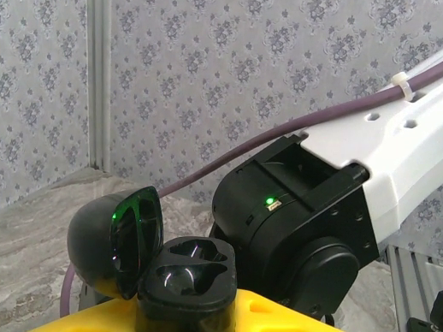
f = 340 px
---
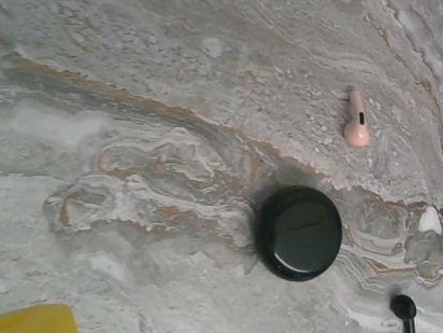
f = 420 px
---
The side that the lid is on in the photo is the right.
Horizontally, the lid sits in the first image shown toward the left.
